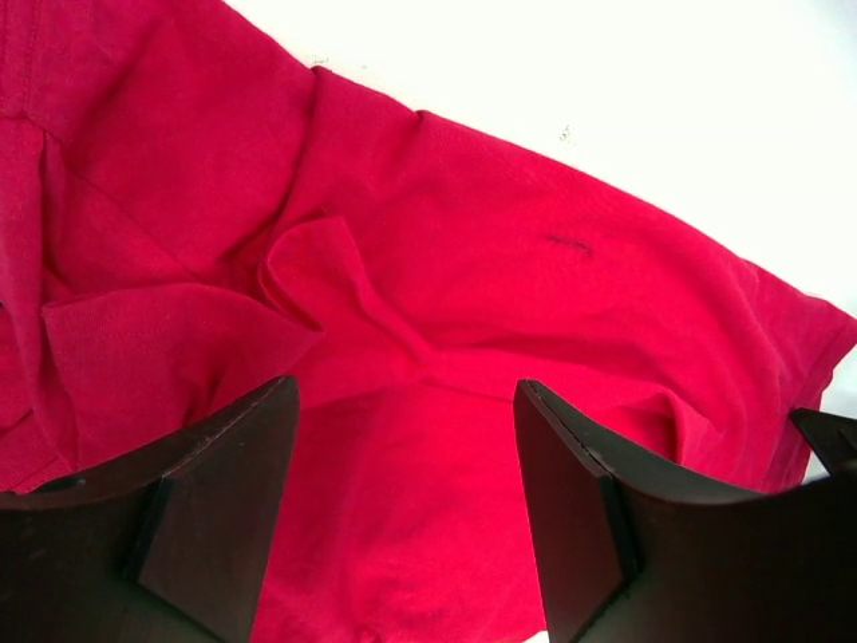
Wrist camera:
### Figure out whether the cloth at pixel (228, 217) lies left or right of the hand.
left

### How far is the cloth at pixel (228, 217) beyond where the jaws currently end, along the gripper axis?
5.2 cm

